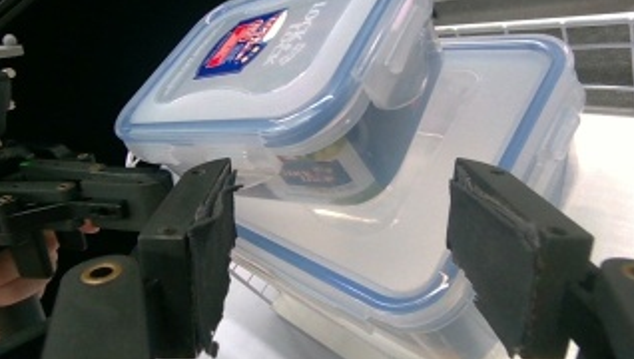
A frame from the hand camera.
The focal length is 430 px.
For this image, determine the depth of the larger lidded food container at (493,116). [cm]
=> Its depth is about 15.6 cm.
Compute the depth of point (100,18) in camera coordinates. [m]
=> Looks like 1.031 m.
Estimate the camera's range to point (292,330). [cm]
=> 47.1 cm.
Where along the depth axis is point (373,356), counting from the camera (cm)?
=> Somewhere near 39.2 cm.
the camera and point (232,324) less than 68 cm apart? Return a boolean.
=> true
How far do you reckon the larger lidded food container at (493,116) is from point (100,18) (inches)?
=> Straight line: 44.1 in.
